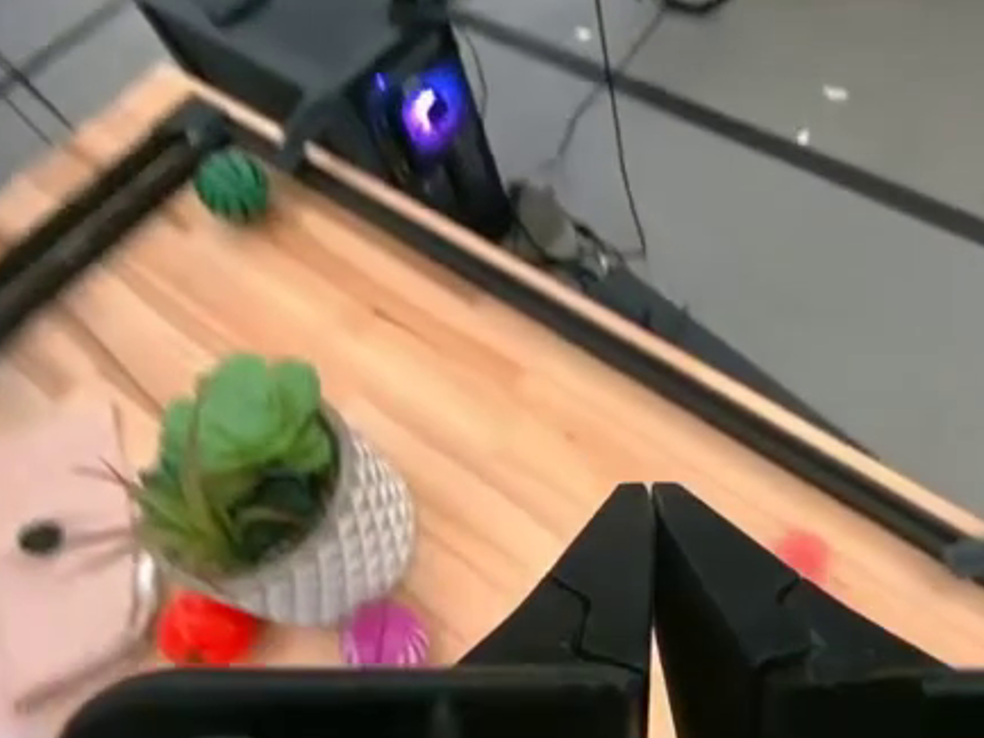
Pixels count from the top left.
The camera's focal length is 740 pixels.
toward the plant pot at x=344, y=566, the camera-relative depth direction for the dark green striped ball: closer
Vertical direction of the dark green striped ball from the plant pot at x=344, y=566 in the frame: up
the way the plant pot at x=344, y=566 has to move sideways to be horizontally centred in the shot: right.
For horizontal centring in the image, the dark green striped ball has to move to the right.
